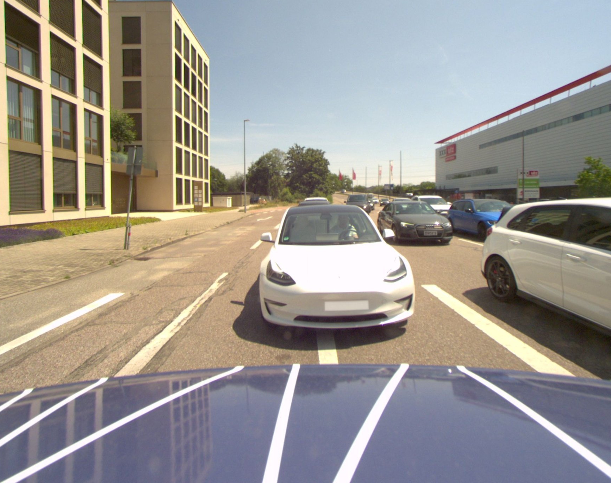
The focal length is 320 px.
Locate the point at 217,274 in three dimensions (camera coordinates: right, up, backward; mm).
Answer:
(-2086, -747, -7587)

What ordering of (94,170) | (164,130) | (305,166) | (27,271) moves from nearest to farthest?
1. (27,271)
2. (94,170)
3. (164,130)
4. (305,166)

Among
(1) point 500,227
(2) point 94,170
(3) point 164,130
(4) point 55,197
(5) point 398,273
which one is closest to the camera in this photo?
(5) point 398,273

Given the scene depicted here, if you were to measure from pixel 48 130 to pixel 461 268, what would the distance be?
69.1 ft

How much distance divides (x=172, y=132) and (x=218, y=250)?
27851 millimetres

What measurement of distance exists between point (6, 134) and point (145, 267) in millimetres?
12424

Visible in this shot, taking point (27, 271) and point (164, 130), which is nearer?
point (27, 271)

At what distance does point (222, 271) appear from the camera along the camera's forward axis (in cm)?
797

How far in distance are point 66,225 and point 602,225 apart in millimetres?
20781

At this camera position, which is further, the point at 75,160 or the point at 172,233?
the point at 75,160

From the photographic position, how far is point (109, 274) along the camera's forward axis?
822cm

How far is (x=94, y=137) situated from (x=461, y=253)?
24606mm

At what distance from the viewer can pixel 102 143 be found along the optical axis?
70.6ft

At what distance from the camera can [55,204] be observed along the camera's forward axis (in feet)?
60.1

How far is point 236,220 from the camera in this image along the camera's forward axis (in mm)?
25364

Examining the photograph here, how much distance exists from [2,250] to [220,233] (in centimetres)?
848

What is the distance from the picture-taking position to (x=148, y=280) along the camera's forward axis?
288 inches

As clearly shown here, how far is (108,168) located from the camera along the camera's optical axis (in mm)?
22328

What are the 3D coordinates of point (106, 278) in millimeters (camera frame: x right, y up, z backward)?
(-4881, -870, -7830)

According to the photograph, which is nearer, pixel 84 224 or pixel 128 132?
pixel 84 224

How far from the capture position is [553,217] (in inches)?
154

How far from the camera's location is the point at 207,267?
8379 mm

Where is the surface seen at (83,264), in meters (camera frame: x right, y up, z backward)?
(-6.40, -0.62, -9.16)
